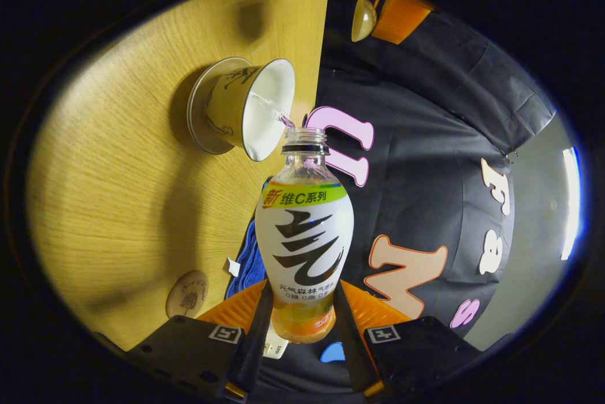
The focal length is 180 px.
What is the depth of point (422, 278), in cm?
51.4
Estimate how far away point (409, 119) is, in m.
0.567
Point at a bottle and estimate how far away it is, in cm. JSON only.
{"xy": [303, 223], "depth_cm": 8.6}
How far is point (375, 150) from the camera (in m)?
0.600
